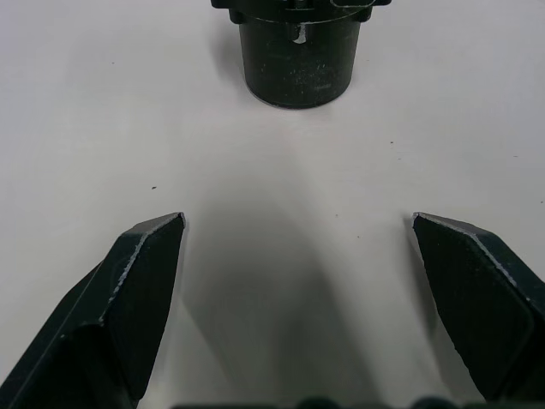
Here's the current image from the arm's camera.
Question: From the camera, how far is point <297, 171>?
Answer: Maybe 123 mm.

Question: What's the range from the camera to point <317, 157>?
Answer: It's about 125 mm away.

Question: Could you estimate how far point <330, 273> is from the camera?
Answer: Estimated at 104 mm.

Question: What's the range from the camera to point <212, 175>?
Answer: Approximately 125 mm.

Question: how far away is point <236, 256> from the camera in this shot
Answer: Somewhere near 107 mm.

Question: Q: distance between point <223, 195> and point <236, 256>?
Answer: approx 24 mm

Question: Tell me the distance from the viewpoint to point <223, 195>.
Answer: 120 mm.

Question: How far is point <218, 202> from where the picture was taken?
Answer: Roughly 118 mm from the viewpoint.

